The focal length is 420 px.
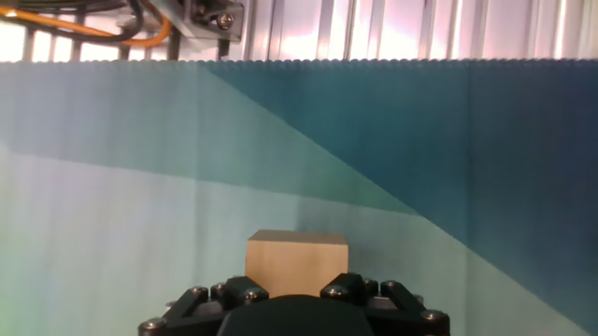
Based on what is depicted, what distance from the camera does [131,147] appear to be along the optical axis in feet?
1.127

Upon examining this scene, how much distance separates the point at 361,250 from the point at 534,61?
0.661 ft

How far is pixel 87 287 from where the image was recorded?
0.343 m

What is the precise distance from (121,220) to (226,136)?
109mm

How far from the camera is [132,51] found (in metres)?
0.346

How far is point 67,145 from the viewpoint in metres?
0.346

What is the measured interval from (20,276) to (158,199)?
0.131 metres

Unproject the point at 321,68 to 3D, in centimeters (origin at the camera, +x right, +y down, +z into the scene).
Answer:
(1.6, -7.7, 33.8)

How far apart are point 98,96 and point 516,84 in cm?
33.4

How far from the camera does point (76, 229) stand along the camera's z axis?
344mm

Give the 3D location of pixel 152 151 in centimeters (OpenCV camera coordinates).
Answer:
(-12.1, -1.0, 34.3)

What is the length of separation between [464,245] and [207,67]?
0.248 m

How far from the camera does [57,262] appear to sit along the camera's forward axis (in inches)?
13.57

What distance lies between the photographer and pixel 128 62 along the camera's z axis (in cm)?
34.5

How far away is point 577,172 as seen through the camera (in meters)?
0.329

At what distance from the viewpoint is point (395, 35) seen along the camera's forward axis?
337 millimetres

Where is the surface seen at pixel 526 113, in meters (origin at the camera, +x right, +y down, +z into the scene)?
(0.175, -0.040, 0.331)

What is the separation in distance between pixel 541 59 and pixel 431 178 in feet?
0.416
